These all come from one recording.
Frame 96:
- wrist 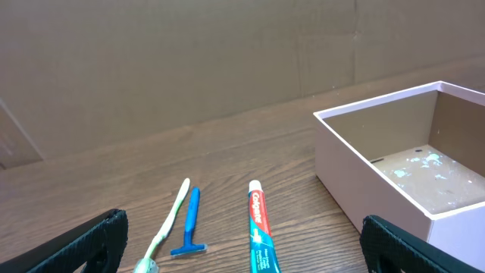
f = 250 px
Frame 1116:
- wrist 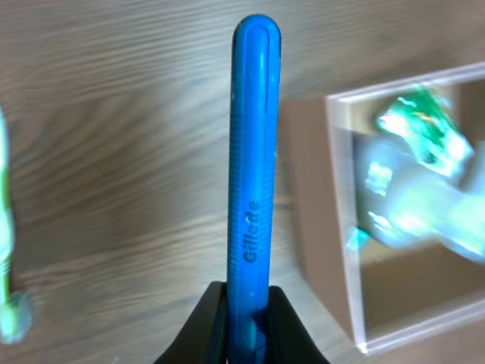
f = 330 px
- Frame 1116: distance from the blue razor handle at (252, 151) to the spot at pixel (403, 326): 24.7 cm
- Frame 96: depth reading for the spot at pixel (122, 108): 56.9 cm
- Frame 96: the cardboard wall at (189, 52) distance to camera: 53.4 cm
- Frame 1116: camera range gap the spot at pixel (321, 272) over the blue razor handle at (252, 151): 20.6 cm
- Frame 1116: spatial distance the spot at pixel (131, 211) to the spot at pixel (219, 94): 12.6 cm
